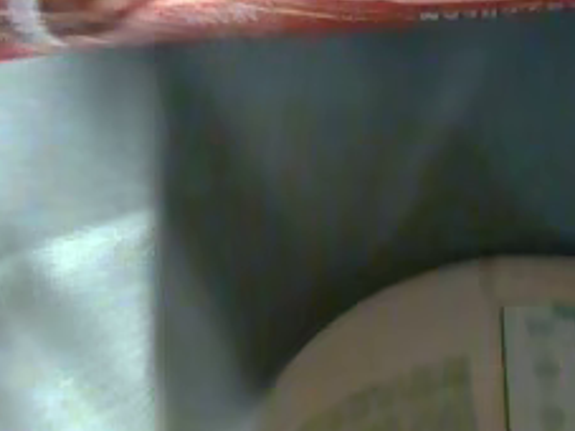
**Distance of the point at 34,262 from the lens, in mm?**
104 millimetres

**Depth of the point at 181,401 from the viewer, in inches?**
4.3 inches

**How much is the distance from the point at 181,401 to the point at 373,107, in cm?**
4.8 centimetres

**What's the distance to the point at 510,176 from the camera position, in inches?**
3.4 inches

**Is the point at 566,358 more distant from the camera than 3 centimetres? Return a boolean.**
True

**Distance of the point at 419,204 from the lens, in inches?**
3.5 inches

